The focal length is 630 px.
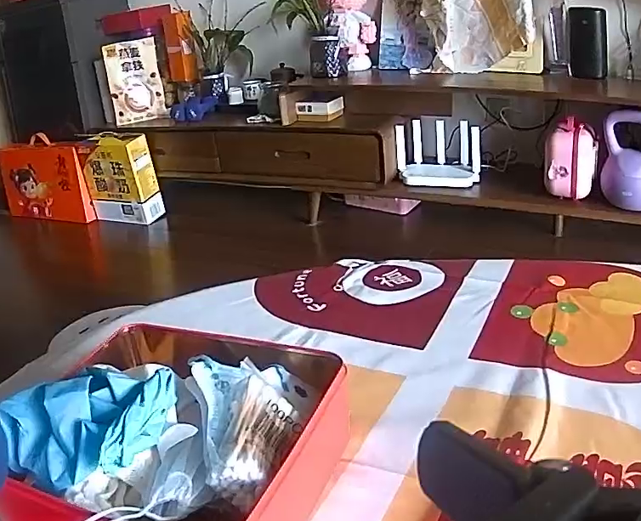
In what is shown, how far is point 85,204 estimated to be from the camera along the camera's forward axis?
2.282m

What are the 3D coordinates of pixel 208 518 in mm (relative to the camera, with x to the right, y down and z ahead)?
(-60, 147, 337)

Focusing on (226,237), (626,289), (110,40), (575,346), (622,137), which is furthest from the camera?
(110,40)

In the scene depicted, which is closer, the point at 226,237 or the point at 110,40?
the point at 226,237

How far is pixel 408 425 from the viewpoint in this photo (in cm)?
44.1

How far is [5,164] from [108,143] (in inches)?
24.45

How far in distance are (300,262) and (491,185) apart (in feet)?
2.075

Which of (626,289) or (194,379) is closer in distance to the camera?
(194,379)

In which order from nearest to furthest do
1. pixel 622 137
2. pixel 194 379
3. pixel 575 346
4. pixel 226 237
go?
pixel 194 379, pixel 575 346, pixel 622 137, pixel 226 237

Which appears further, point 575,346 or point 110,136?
point 110,136

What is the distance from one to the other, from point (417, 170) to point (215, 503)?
1713 millimetres

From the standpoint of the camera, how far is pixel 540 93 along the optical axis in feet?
5.401

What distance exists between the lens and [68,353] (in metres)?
0.553

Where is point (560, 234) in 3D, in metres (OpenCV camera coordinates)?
(0.738, -0.082, 1.843)

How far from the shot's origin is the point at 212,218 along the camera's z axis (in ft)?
7.359

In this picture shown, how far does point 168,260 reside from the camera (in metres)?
1.969

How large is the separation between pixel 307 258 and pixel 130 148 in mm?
757

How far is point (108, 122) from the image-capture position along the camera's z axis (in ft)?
7.577

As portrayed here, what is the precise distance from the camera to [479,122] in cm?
197.8

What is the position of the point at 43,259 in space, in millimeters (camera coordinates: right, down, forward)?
(-965, -7, 2077)

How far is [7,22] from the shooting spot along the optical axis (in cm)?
225.1

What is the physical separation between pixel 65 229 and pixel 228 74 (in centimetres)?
86.6

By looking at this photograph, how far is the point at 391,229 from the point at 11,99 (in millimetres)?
1693
